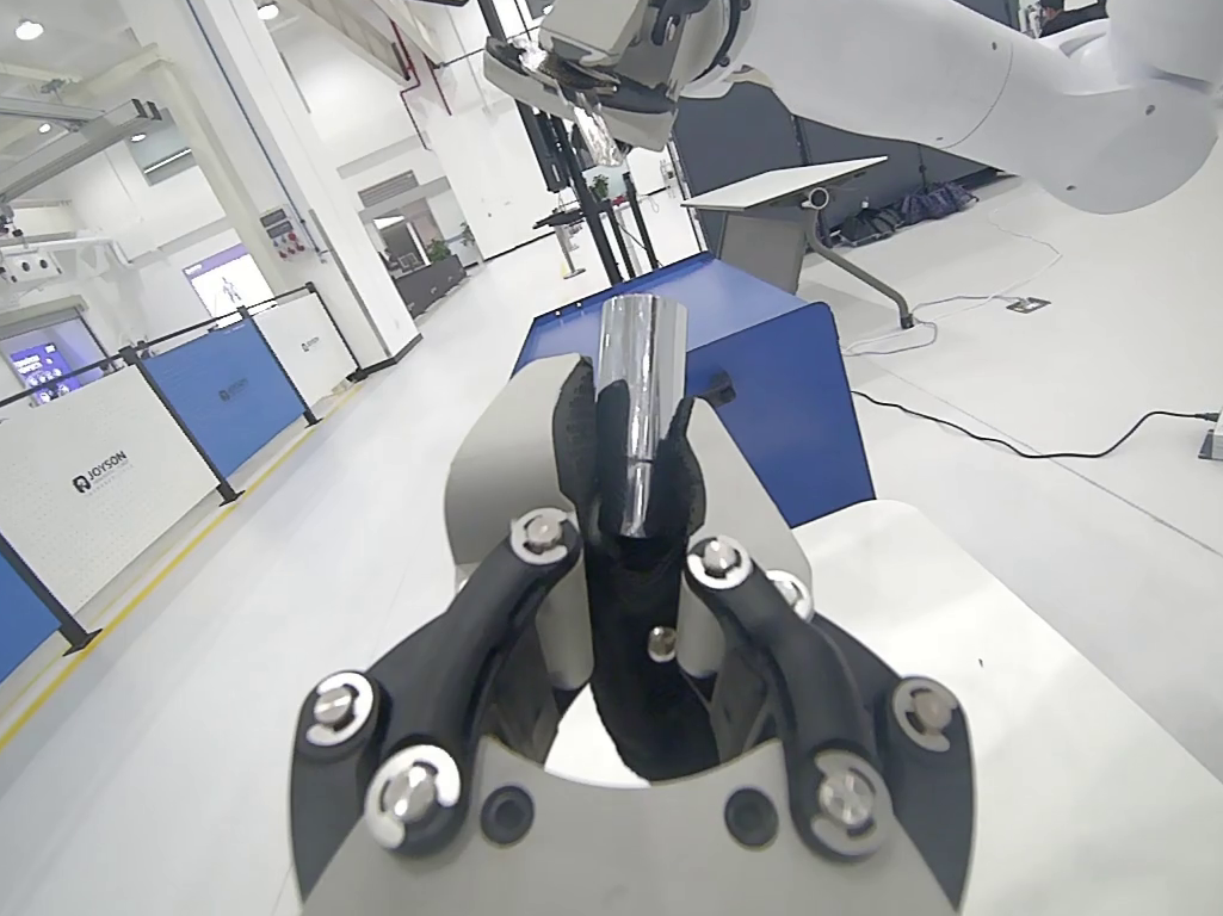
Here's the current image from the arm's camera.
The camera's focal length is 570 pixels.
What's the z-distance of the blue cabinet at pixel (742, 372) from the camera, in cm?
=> 64.1 cm
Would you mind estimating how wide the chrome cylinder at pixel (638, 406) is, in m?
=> 0.016 m
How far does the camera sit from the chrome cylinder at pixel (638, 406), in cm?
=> 12.0 cm
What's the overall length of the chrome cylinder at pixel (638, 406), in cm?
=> 5.2 cm
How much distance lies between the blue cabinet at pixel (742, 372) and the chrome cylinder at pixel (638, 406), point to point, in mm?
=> 536 mm
